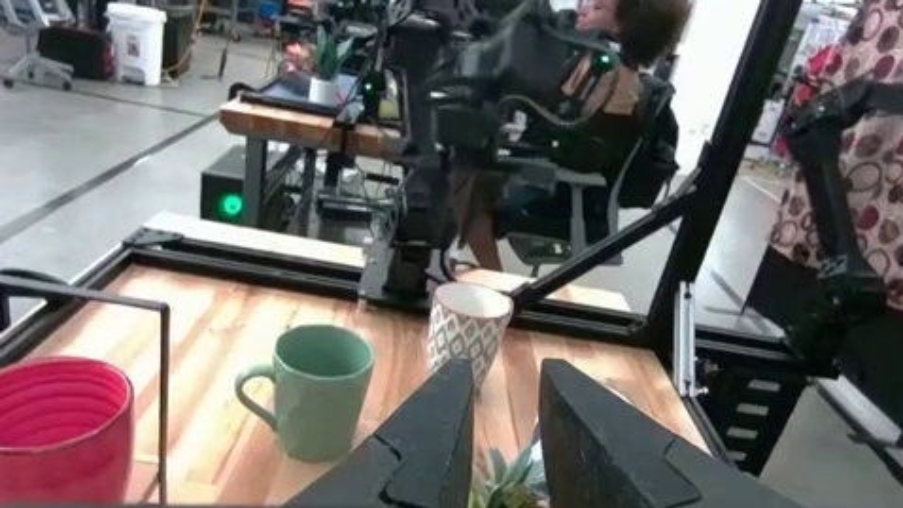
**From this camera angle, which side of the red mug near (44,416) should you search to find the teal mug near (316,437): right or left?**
right

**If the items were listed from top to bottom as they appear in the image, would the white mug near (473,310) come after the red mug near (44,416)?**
no

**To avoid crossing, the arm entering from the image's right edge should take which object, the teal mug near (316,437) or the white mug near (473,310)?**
the white mug

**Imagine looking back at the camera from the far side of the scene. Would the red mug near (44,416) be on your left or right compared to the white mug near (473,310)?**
right

